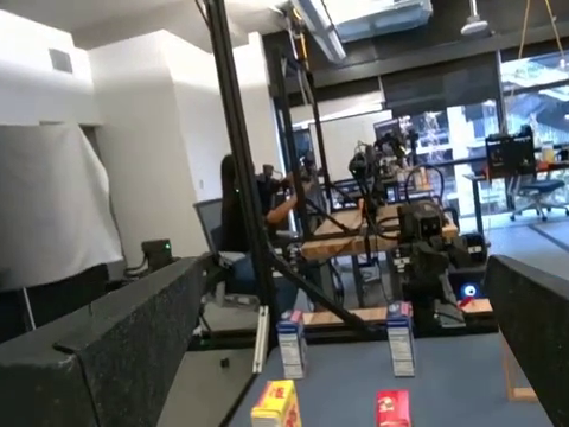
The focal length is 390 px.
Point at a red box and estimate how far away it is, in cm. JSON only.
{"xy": [394, 408], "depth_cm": 45.5}
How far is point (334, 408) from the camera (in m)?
0.653
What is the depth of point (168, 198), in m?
3.728
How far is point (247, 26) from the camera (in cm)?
384.0
